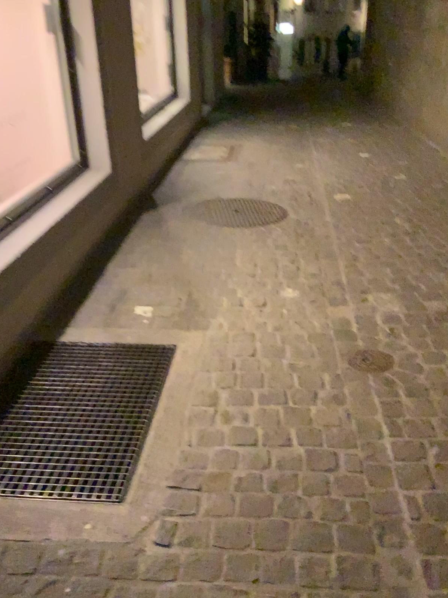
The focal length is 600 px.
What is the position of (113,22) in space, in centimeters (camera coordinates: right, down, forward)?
(-69, -173, 375)

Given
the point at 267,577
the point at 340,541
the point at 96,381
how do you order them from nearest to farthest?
1. the point at 267,577
2. the point at 340,541
3. the point at 96,381

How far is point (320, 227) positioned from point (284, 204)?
0.50 m

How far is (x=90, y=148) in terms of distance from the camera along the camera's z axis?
3811mm

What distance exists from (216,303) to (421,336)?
37.7 inches

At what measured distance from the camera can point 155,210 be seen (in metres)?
4.11

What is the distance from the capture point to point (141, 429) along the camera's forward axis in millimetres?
2053

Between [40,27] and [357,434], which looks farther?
[40,27]

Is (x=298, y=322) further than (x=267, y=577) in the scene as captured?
Yes

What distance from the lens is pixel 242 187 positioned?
4.56 meters

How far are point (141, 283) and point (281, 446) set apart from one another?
1.42 meters

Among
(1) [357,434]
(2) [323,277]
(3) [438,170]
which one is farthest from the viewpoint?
(3) [438,170]

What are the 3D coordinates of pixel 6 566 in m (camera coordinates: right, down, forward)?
(-0.57, 0.70, 1.55)

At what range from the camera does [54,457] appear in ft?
6.36

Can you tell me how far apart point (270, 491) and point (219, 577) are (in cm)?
34

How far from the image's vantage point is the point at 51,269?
2.94 m

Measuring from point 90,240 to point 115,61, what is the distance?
1.28 meters

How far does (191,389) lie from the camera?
225cm

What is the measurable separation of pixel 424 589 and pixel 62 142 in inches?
129

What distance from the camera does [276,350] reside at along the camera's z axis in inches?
97.5

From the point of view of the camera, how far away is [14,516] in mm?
1714

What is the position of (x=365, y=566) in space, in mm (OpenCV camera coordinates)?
(364, 687, 1520)

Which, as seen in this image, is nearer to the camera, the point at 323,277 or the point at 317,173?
the point at 323,277
